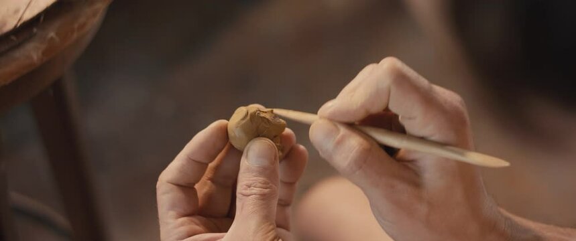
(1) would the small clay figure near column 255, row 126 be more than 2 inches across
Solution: No
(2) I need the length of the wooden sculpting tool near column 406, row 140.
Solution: Approximately 5.1 inches
